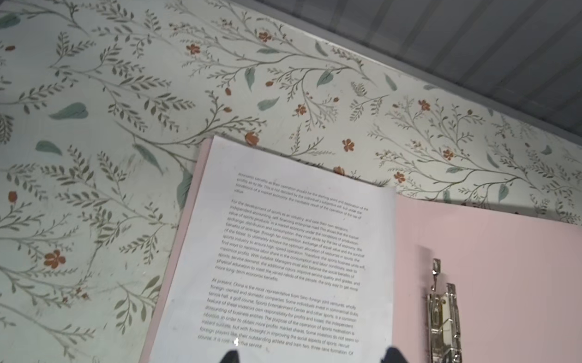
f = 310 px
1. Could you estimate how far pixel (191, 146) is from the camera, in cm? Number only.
33.4
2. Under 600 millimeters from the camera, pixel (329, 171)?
Yes.
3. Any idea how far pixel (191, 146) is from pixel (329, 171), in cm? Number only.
15.4
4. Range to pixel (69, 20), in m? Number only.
0.359
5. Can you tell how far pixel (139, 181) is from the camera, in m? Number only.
0.308
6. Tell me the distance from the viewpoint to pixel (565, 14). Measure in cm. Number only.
37.6
